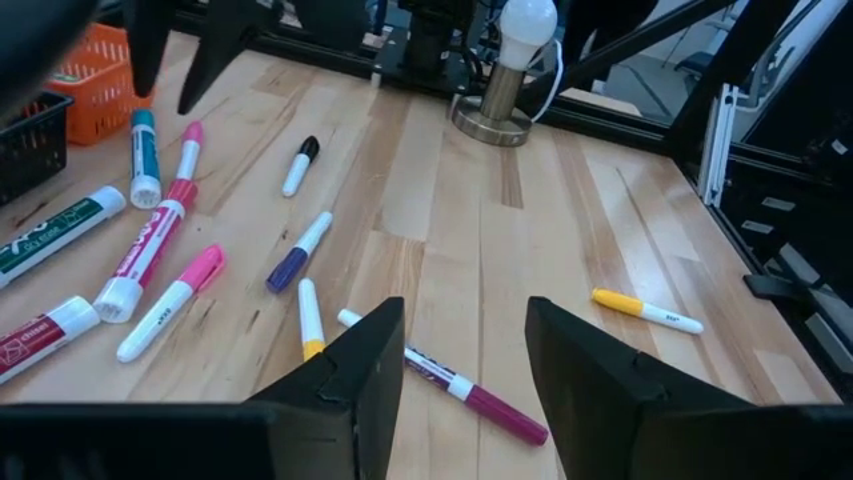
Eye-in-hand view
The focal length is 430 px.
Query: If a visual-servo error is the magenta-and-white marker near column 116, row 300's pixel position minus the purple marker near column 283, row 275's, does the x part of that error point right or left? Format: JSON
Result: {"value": "left"}
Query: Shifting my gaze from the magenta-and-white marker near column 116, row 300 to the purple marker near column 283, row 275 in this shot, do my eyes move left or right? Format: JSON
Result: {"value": "right"}
